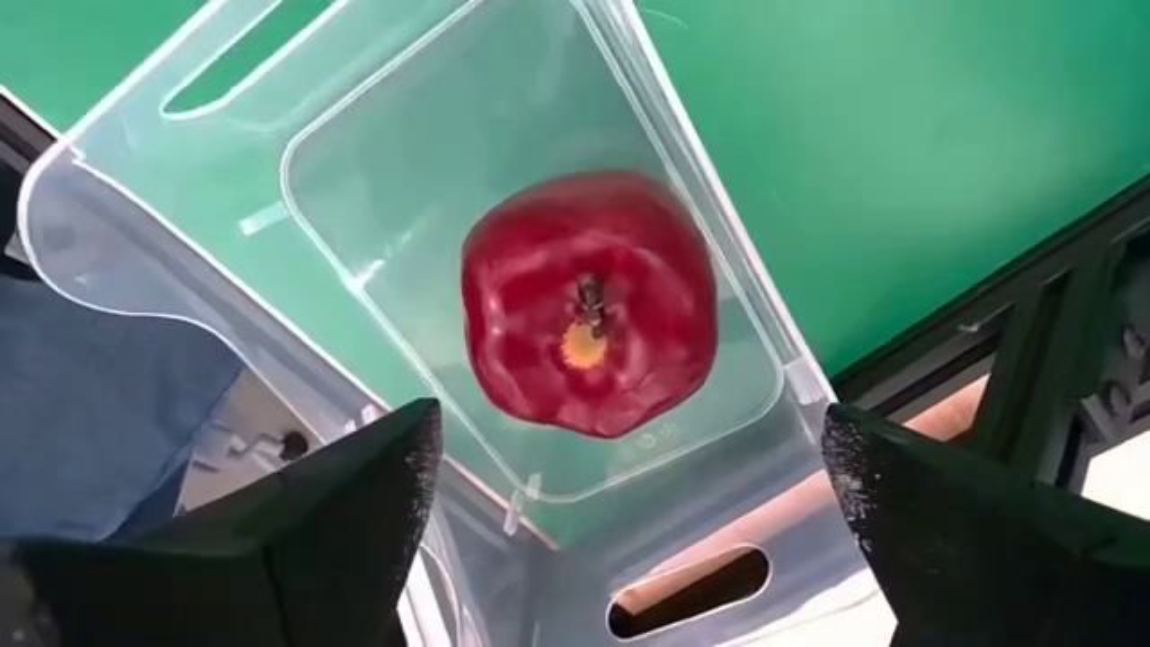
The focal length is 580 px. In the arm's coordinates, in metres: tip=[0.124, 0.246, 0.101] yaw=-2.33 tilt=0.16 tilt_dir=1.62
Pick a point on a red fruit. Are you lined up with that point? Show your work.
Red fruit: at (588, 304)
Spot straight below the gripper: (641, 358)
Offset right in the image ≈ -0.012 m
Offset up in the image ≈ 0.013 m
Image right, in the arm's axes = (cos(yaw), sin(yaw)) = (cos(-2.33), sin(-2.33)) = (-0.688, -0.725)
Image up, in the arm's axes = (-sin(yaw), cos(yaw)) = (0.725, -0.688)
Move = offset right · image right + offset up · image up = -0.012 · (-0.688, -0.725) + 0.013 · (0.725, -0.688) = (0.018, 0.000) m
New position = tip + move = (0.124, 0.246) + (0.018, 0.000) = (0.142, 0.246) m
Length of the move = √(0.018² + 0.000²) = 0.018 m
Lined up (within 0.02 m)? 0.018 < 0.02, so yes
